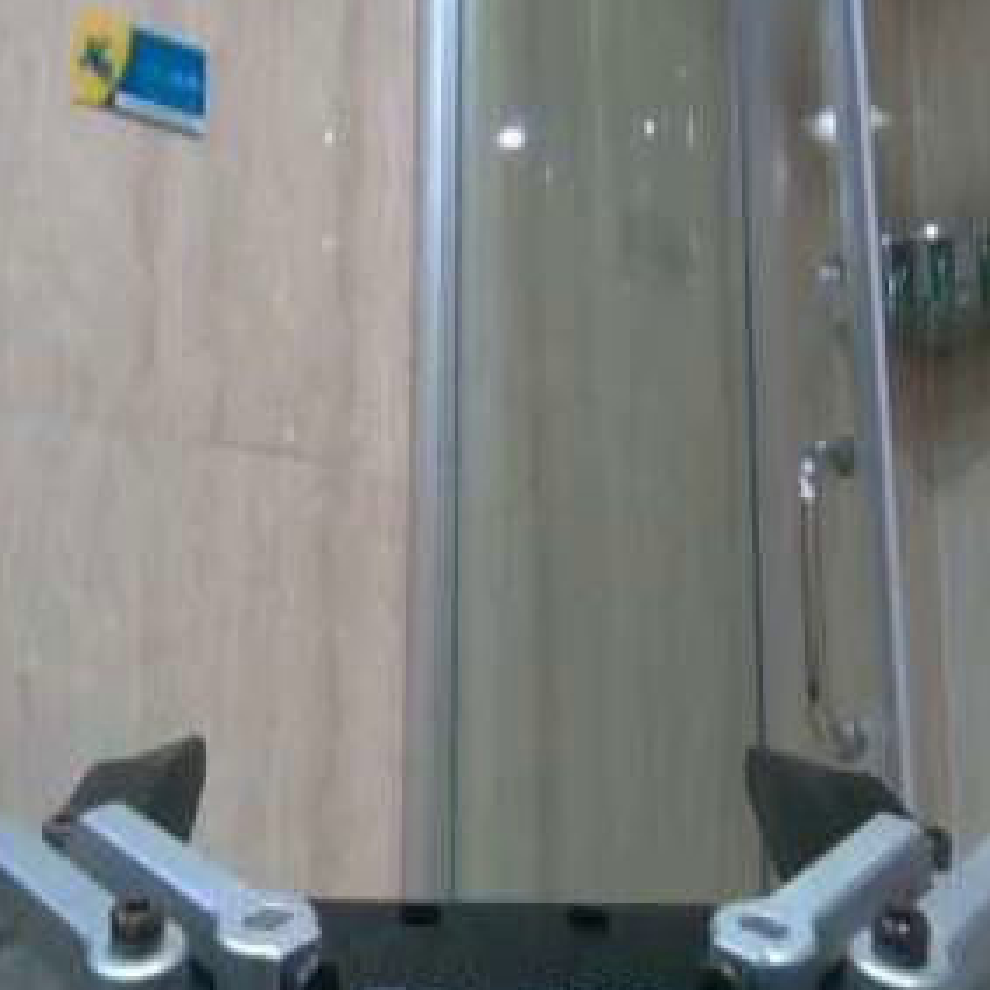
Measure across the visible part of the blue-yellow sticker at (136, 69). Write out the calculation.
Actual size ≈ 11.7 cm
Endpoints: (74, 52), (206, 88)
Size in the image = √((206 − 74)² + (88 − 52)²) = 137 px
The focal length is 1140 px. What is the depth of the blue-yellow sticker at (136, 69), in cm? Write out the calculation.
Distance = focal length × actual size ÷ size in the image = 1140 × 11.7 ÷ 137 = 97.4 cm
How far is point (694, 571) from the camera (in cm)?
84.3
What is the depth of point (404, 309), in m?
1.125
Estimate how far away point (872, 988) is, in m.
0.127
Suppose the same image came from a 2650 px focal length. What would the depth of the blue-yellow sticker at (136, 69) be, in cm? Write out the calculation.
Distance = focal length × actual size ÷ size in the image = 2650 × 11.7 ÷ 137 = 226.3 cm
